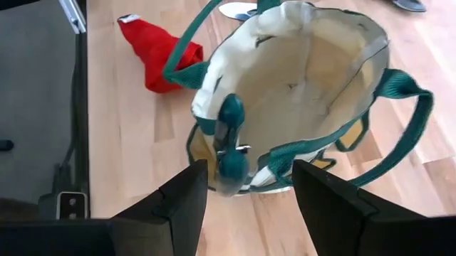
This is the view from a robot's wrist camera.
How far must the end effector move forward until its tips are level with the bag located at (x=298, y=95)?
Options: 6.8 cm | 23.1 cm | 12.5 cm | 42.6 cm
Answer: 23.1 cm
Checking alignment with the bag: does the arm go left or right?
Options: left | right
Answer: right
